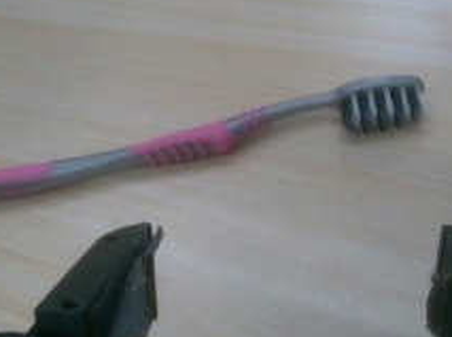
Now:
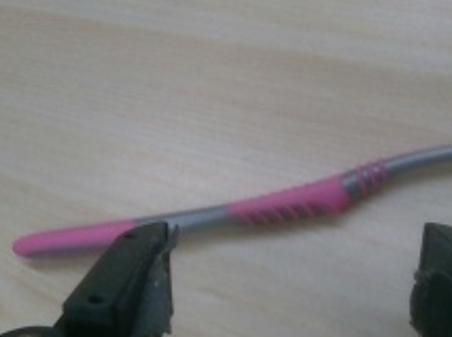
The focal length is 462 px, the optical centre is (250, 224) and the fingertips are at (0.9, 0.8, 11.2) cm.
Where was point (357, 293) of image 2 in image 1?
[241, 216]
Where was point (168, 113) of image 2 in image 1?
[94, 86]
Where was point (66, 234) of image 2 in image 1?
out of view
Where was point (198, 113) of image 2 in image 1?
[119, 85]
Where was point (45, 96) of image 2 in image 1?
out of view
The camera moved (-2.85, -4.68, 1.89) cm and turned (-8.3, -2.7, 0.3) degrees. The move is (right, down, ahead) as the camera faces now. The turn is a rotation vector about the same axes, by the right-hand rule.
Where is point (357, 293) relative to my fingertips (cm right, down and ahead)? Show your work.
Match in image 1: (241, 216)
Lens distortion: small
Corrected for the turn = (241, 216) rotated by (8.3, 2.7, -0.3) degrees = (263, 148)
Disparity in y = 148 − 293 = -145 px
Pixels from centre = 148 − 224 = -76 px
Depth = (focal length × move down − pixels from centre × move ahead) ÷ disparity = (462 × (-4.68) − (-76) × 1.89) ÷ (-145) = (-2162.16 − (-143.64)) ÷ (-145) = -2018.52 ÷ (-145) = 13.9 cm
Right of the camera = (x − centre x) × depth ÷ focal length = (357 − 250) × 13.9 ÷ 462 = 3.2 cm
Down from the camera = (y − centre y) × depth ÷ focal length = (293 − 224) × 13.9 ÷ 462 = 2.1 cm
From the fingertips = (right, down, depth) − fingertips = (3.2, 2.1, 13.9) − (0.9, 0.8, 11.2) = (2.3, 1.3, 2.7) cm
Between the fingers? no
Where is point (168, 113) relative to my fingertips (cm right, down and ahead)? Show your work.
Match in image 1: (94, 86)
Lens distortion: small
Corrected for the turn = (94, 86) rotated by (8.3, 2.7, -0.3) degrees = (109, 13)
Disparity in y = 13 − 113 = -100 px
Pixels from centre = 13 − 224 = -211 px
Depth = (focal length × move down − pixels from centre × move ahead) ÷ disparity = (462 × (-4.68) − (-211) × 1.89) ÷ (-100) = (-2162.16 − (-398.79)) ÷ (-100) = -1763.37 ÷ (-100) = 17.6 cm
Right of the camera = (x − centre x) × depth ÷ focal length = (168 − 250) × 17.6 ÷ 462 = -3.1 cm
Down from the camera = (y − centre y) × depth ÷ focal length = (113 − 224) × 17.6 ÷ 462 = -4.2 cm
From the fingertips = (right, down, depth) − fingertips = (-3.1, -4.2, 17.6) − (0.9, 0.8, 11.2) = (-4.0, -5.0, 6.4) cm
Between the fingers? no
